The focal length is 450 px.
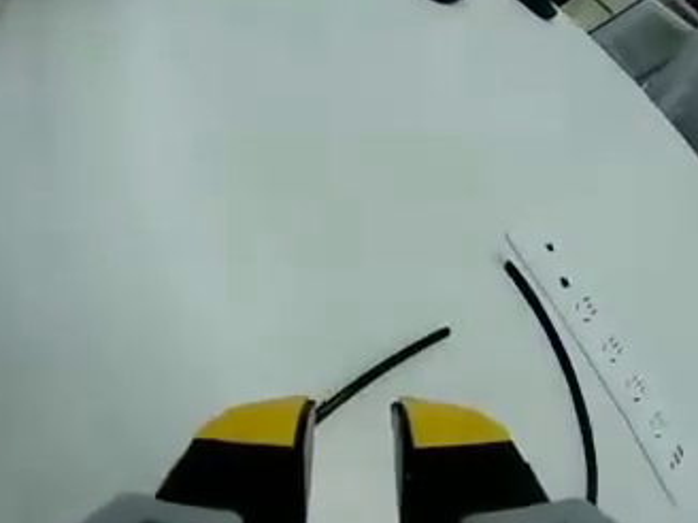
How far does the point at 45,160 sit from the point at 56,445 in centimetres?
17.9

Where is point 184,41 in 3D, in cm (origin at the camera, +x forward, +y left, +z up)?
(33.7, 14.5, 18.6)

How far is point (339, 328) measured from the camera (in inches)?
10.23

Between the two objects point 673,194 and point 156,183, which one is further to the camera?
point 673,194

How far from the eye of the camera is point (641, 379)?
31.7cm

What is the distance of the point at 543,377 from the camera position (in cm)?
28.8

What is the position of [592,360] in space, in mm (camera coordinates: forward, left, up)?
(309, -188, -83)

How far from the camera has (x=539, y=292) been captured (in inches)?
12.82

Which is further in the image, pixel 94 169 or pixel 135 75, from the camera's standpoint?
pixel 135 75

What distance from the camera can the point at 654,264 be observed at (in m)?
0.40

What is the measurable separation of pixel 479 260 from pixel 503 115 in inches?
7.88

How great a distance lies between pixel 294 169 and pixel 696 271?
1.607 ft

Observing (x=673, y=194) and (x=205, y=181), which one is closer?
(x=205, y=181)

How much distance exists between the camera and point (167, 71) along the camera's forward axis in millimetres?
314

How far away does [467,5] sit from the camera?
575mm

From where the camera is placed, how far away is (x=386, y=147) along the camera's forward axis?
13.76 inches

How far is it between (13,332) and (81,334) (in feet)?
0.14

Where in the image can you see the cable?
(381, 370)
